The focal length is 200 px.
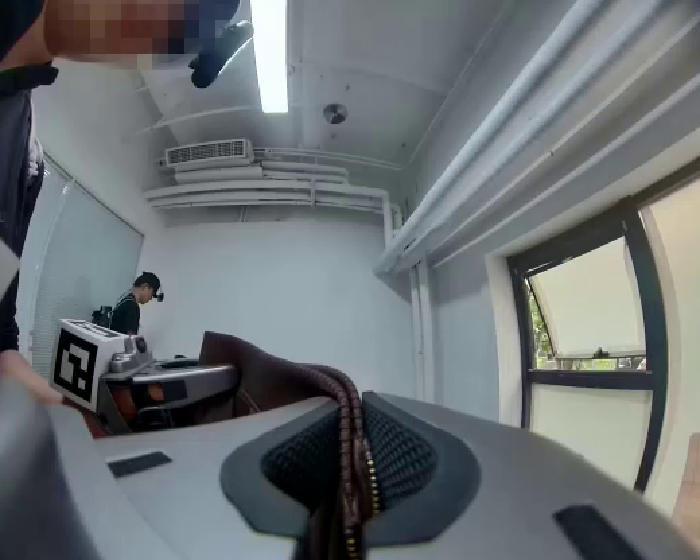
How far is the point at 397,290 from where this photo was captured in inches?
94.11

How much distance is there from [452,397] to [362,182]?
105.12 inches

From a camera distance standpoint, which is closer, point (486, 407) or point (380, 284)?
point (486, 407)

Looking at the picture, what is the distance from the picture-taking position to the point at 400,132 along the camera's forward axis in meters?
1.968

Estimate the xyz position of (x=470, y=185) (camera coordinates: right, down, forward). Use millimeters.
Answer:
(689, -560, 1028)

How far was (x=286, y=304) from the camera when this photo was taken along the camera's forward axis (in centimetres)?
214.4

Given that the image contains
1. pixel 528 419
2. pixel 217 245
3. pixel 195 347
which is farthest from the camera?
pixel 217 245

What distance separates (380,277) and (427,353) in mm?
1021

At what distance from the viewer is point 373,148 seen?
2201 millimetres

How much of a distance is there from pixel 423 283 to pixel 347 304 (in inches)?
33.26

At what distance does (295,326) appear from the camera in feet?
6.881

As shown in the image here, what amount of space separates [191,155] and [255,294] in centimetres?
158.2

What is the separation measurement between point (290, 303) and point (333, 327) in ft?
1.759

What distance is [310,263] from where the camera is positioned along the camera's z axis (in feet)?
7.594

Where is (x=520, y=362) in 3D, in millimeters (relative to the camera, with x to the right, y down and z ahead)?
(1256, 593, 1159)

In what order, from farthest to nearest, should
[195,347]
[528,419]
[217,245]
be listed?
[217,245]
[195,347]
[528,419]

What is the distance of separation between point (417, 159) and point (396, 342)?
208.1 centimetres

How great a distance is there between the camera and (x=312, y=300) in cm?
220.1

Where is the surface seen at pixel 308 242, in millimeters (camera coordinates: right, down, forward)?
(-484, -440, 2380)

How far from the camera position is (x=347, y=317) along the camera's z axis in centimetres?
220.9

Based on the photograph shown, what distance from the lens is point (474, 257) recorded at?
1.474 metres

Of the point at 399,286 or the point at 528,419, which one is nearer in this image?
the point at 528,419
